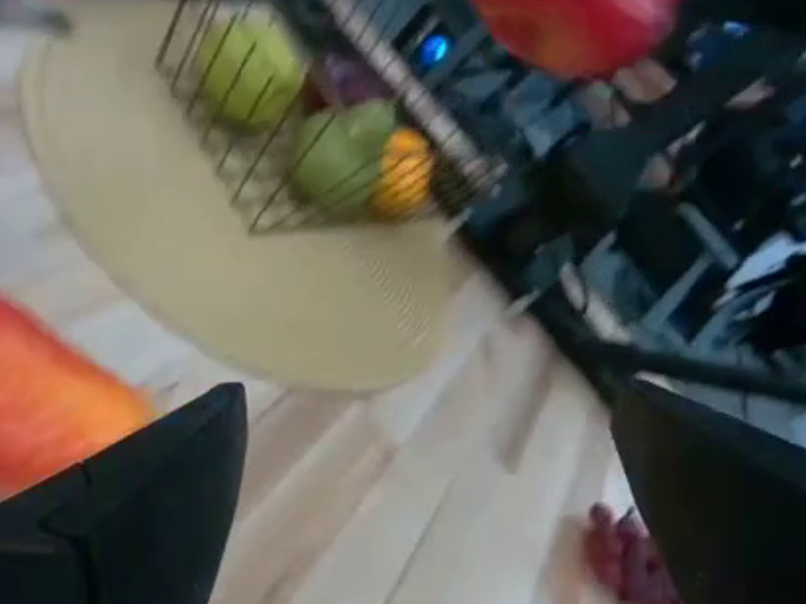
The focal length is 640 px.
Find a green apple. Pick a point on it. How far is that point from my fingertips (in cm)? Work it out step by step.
Where the fingertips would meet: at (431, 411), depth ≈ 11.0 cm
Green apple: at (246, 50), depth ≈ 45.0 cm
Ahead = object depth − fingertip depth = 45.0 − 11.0 = 34.0 cm
Right of the fingertips ≈ -10.0 cm
Down from the fingertips ≈ -19.7 cm
Distance = √(ahead² + right² + down²) = √(34.0² + (-10.0)² + (-19.7)²) = 40.5 cm
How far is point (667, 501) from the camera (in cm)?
8.9
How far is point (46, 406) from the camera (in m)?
0.233
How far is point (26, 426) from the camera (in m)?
0.228
